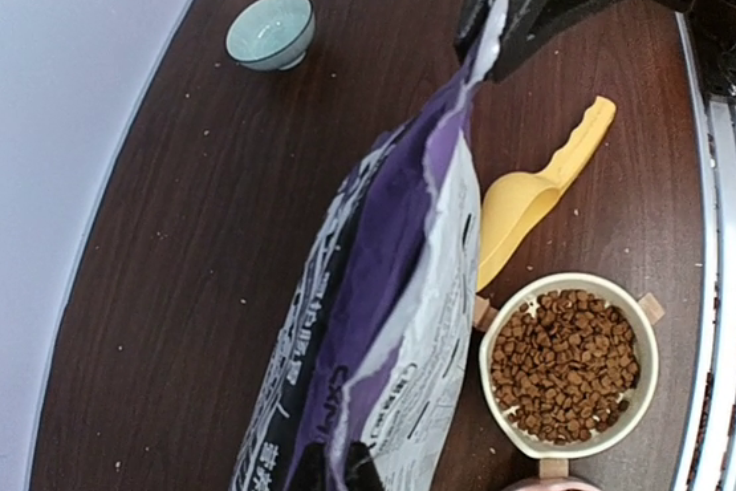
### How far apart are the jaw tips and the small pale bowl seen at (532, 485) (cm)? Number only.
22.6

### how far forward must the claw go to be level with the scoop seen at (520, 198)
Measure in cm. Number only.
23.5

### Tell me the sideways offset of the scoop seen at (520, 198) relative to the end effector. Measure in cm. Number only. Count right as positive.
13.9

